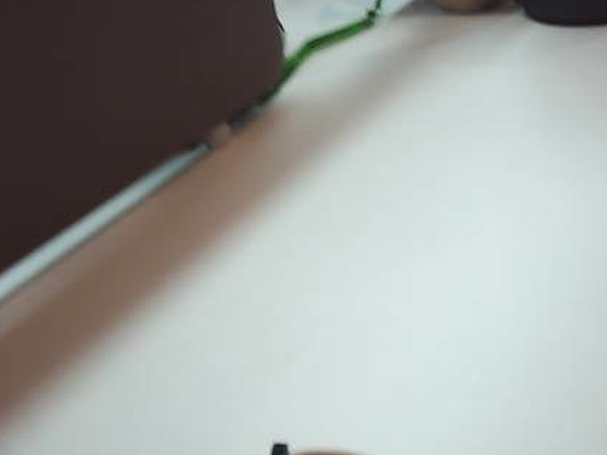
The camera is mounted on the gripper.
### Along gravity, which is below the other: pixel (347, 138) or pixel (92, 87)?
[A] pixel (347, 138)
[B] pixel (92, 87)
[A] pixel (347, 138)

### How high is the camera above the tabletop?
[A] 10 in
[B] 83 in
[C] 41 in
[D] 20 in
[A] 10 in

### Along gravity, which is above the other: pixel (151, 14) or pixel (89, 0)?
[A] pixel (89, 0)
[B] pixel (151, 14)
[A] pixel (89, 0)

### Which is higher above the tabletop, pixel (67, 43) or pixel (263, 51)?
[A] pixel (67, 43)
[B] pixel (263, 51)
[A] pixel (67, 43)

